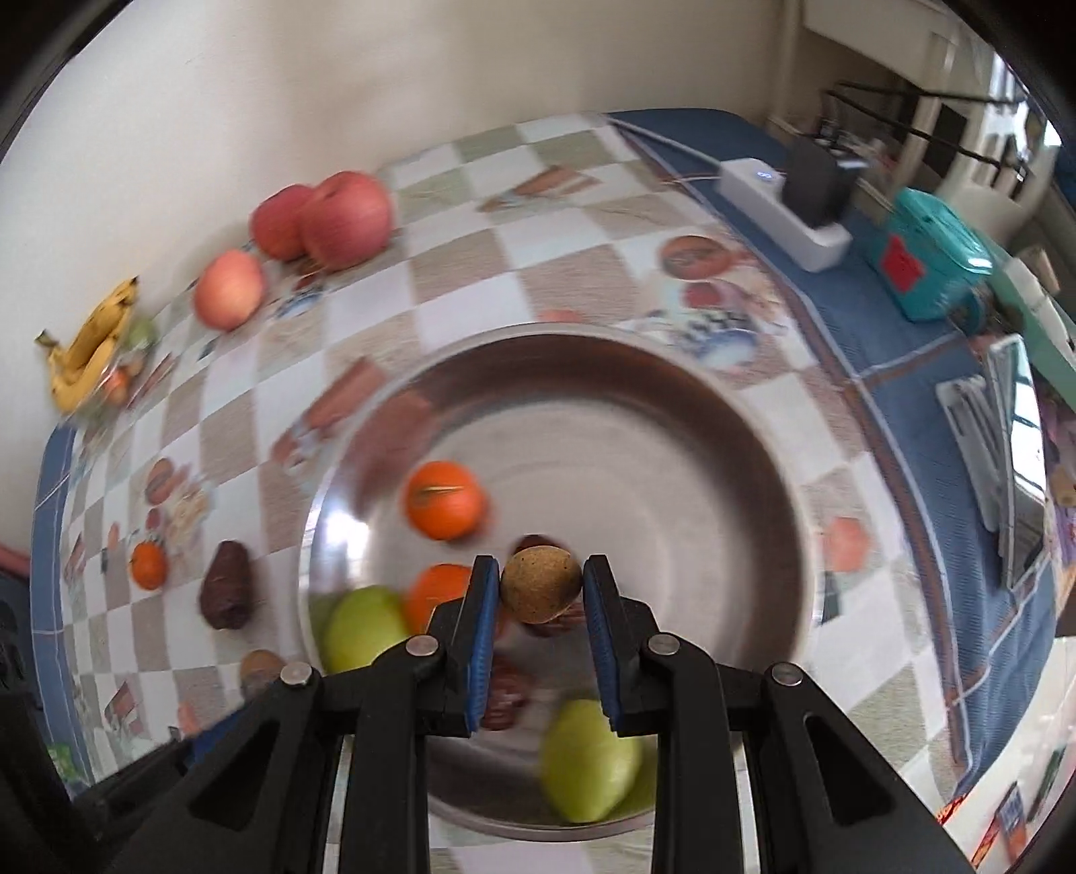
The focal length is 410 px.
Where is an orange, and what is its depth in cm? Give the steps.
Pixel: (442, 496)
Endpoints: (419, 467), (466, 534)
Span in pixels = sqrt((466 - 419)^2 + (534 - 467)^2) = 82 px
Physical span ≈ 3.6 cm
Distance from the camera = focal length * physical span / span in pixels = 410 * 3.6 / 82 = 18.0 cm
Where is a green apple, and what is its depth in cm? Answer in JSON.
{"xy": [588, 766], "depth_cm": 12.0}
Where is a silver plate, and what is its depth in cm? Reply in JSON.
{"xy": [599, 441], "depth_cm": 20.2}
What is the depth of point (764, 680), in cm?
6.8
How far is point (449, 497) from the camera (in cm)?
17.3
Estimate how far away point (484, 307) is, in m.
0.232
